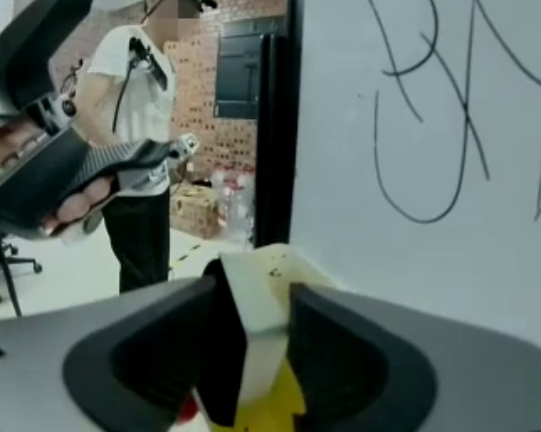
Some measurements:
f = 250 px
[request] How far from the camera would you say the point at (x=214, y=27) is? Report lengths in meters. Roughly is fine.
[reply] 2.12
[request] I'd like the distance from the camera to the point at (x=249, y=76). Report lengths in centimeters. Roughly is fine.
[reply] 154
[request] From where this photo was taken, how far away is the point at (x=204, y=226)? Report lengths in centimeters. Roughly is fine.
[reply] 218
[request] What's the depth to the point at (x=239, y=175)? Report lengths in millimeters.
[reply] 2281
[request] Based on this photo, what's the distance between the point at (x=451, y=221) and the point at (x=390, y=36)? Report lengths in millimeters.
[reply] 92
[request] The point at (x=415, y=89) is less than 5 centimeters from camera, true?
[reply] No
